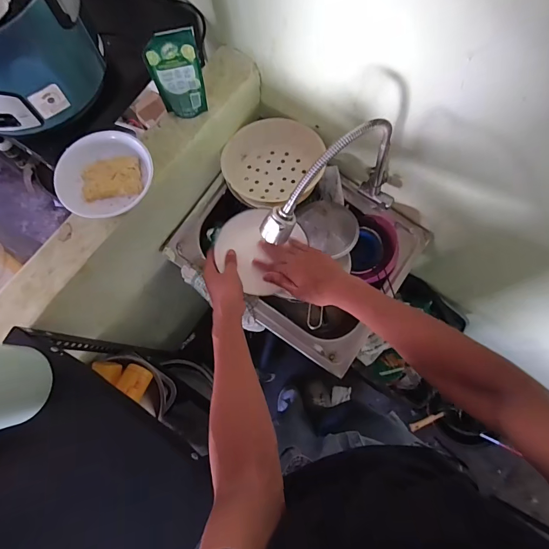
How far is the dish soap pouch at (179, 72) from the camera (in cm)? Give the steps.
Edges: (165, 30), (186, 118)
Actual span: about 15.5 cm
Span in pixels = sqrt((186 - 165)^2 + (118 - 30)^2) = 90 px
Focal length: about 350 px
Distance from the camera = focal length * actual span / span in pixels = 350 * 15.5 / 90 = 60.3 cm
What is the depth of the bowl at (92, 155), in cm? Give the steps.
Edges: (54, 173), (153, 173)
Actual span: about 16.7 cm
Span in pixels = 153 - 54 = 99 px
Distance from the camera = focal length * actual span / span in pixels = 350 * 16.7 / 99 = 59.0 cm
